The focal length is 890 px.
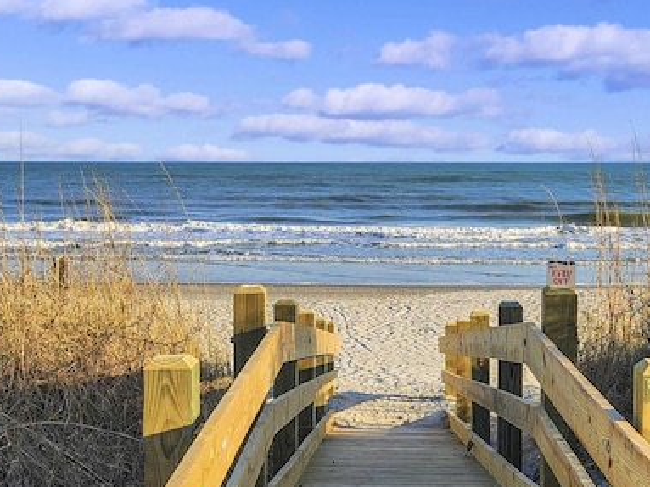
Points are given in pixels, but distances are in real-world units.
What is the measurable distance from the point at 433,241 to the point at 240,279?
34.2 ft

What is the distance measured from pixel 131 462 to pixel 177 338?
1504 mm

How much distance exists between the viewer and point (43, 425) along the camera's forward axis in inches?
195

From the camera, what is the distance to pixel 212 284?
18080mm

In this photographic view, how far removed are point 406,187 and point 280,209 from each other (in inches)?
651

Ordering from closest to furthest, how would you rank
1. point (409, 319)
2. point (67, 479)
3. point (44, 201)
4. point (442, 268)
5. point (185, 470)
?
point (185, 470) < point (67, 479) < point (409, 319) < point (442, 268) < point (44, 201)

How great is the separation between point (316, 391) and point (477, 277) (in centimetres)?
1424

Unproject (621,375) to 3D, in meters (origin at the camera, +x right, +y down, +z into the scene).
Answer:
(1.91, 0.85, 5.76)

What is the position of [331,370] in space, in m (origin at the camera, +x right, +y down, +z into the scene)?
(0.06, 1.18, 8.37)

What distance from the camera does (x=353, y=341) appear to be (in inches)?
500

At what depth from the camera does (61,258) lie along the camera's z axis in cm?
662

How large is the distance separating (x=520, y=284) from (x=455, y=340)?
37.8 feet

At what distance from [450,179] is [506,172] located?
1173 cm

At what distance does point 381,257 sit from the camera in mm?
23800

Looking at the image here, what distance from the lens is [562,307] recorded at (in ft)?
13.8

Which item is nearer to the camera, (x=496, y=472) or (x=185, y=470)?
(x=185, y=470)

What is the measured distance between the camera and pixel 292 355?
4.74m

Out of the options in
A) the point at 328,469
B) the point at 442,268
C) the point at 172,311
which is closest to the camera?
the point at 328,469

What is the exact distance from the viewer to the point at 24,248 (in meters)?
6.38

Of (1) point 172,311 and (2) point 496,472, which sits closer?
(2) point 496,472

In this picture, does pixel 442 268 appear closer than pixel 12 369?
No

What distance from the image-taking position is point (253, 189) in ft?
179

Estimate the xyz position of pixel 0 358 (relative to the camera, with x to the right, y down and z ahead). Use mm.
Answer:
(-1902, 676, 5277)
